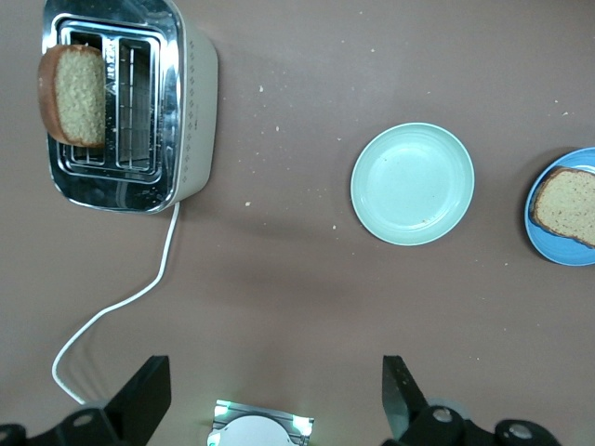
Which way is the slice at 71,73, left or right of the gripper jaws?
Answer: left
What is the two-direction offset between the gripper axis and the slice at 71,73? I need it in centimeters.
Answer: 22.6 to the left, 20.1 up
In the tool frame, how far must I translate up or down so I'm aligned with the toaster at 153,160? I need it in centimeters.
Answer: 11.7 up
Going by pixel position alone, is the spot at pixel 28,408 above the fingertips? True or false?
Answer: false
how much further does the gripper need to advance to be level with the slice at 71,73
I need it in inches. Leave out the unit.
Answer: 8.7
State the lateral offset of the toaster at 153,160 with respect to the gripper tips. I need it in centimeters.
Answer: 15.8 to the left
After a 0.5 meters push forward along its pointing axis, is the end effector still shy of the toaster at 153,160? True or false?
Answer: false
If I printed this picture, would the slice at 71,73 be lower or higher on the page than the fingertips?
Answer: higher
